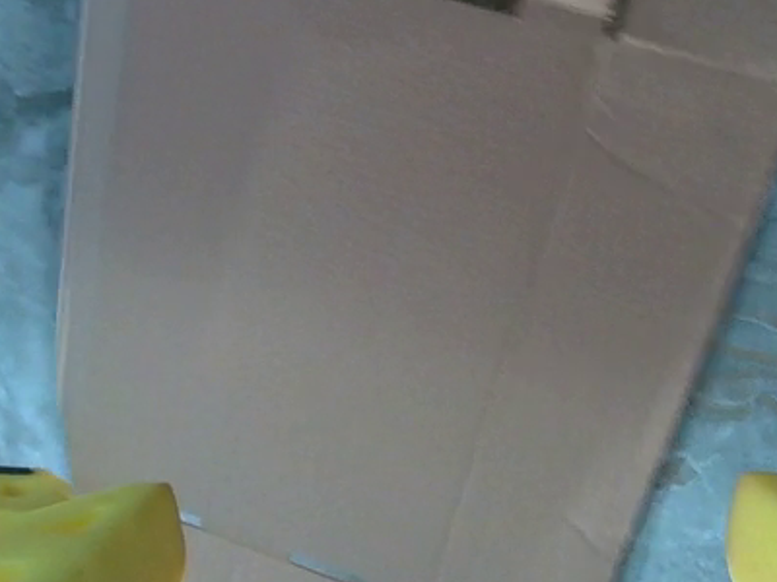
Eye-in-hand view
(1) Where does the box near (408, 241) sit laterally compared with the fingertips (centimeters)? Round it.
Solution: 1 cm left
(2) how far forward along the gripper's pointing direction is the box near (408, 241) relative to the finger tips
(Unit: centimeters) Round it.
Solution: 10 cm
